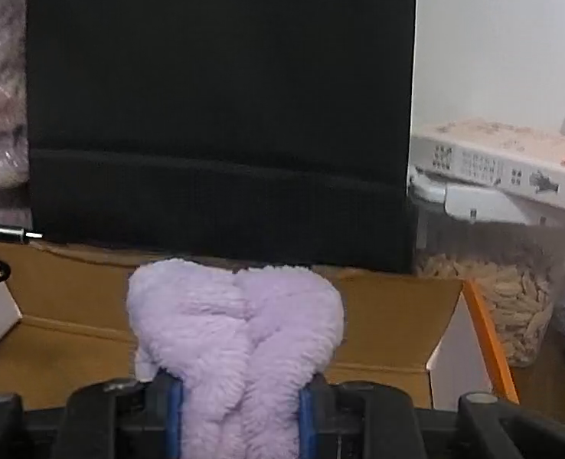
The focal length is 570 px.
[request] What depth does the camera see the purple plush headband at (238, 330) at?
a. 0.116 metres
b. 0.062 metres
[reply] a
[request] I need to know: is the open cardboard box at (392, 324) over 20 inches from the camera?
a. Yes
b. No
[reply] b
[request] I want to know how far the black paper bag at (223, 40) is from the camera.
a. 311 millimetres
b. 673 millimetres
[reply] a
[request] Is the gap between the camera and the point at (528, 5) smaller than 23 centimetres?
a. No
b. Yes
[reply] a
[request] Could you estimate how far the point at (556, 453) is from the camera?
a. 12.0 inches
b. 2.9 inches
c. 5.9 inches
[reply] b
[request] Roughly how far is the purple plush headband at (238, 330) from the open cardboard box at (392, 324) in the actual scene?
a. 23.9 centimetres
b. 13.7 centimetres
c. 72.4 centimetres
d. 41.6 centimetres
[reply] a
